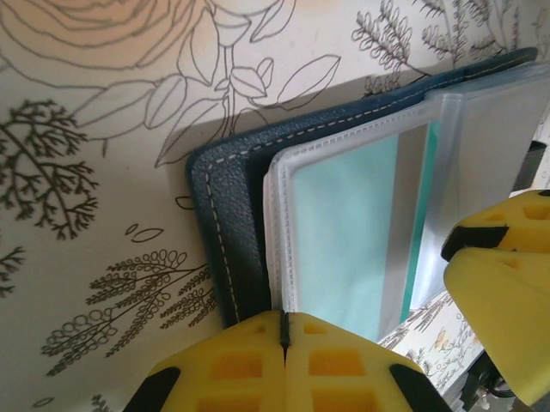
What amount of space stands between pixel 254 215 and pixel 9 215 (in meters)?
0.04

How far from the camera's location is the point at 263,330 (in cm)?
8.0

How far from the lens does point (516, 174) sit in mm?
151

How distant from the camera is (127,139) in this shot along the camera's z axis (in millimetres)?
58

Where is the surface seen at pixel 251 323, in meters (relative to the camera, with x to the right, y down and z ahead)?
(-0.007, 0.029, 0.082)

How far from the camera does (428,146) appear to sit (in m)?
0.10

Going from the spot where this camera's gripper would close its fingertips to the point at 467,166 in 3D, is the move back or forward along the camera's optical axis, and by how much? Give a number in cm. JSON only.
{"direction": "forward", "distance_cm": 2.5}

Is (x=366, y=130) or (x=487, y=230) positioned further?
(x=487, y=230)

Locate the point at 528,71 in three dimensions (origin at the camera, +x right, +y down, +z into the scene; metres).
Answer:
(0.096, -0.052, 0.127)

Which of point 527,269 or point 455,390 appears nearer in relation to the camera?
point 527,269

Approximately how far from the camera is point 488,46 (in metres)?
0.12

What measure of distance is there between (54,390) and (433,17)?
133mm

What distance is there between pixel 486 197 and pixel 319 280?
92mm

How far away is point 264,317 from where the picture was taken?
8.6 centimetres

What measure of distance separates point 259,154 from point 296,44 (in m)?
0.03

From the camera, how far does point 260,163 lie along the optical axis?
0.242ft

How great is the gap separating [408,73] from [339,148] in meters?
0.04

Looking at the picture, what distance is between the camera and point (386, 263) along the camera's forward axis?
0.11 meters

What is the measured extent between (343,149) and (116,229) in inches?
2.09

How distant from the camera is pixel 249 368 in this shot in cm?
7.1

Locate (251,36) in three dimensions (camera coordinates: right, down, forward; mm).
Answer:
(-5, -33, 65)

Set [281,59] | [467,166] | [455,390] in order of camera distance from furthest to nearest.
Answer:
[455,390] > [467,166] > [281,59]

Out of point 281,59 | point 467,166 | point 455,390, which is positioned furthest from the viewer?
point 455,390

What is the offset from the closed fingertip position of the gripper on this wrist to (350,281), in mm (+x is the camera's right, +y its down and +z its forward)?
(20, -11, 9)

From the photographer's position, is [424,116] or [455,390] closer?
[424,116]

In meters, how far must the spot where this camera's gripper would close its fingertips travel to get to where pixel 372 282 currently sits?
0.04

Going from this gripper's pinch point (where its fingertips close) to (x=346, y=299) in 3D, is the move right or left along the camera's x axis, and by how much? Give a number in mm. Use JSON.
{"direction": "right", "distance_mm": 20}
